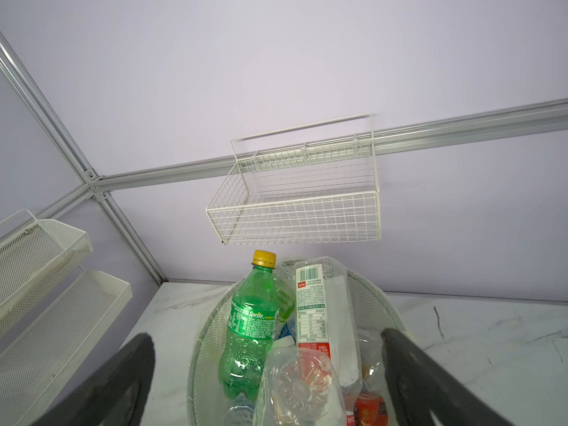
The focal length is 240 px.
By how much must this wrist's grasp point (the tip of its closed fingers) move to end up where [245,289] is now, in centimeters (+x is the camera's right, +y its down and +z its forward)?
(-4.0, 4.0, 20.1)

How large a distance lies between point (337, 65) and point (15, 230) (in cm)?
74.3

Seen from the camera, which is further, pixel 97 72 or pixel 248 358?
pixel 97 72

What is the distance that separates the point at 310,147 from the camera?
446 mm

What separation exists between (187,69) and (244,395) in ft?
1.59

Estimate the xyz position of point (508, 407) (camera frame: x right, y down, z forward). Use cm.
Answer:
(36.8, 30.0, 43.7)

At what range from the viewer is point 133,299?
2.526 ft

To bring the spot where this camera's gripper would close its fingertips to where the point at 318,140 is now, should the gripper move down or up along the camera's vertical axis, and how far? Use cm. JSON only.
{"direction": "up", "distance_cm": 17.6}

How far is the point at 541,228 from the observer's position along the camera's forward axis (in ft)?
1.56

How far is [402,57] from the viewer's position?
35.9cm

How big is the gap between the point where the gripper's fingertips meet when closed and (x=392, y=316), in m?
0.25

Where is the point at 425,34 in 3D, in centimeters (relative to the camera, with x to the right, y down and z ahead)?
(19.3, -23.0, 33.9)

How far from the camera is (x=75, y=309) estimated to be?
1.896ft

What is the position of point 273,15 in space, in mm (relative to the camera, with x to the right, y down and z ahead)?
(-17, -279, 353)

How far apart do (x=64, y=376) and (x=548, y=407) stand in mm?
875

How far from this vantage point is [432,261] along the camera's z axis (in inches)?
22.56

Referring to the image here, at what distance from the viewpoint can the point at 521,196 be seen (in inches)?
17.61

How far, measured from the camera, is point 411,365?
7.9 centimetres

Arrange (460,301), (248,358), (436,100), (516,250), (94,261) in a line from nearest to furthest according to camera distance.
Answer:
(248,358)
(436,100)
(516,250)
(460,301)
(94,261)

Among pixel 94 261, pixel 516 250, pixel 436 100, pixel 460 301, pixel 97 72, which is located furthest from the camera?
pixel 94 261

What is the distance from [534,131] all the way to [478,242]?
22.0cm

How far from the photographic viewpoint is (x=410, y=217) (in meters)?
0.52

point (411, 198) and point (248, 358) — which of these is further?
point (411, 198)

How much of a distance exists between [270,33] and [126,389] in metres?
0.43

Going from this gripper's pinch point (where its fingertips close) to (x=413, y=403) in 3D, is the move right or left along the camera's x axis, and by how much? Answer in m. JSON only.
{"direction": "right", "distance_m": 0.050}

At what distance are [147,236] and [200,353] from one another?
578mm

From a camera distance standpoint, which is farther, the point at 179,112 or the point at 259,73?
the point at 179,112
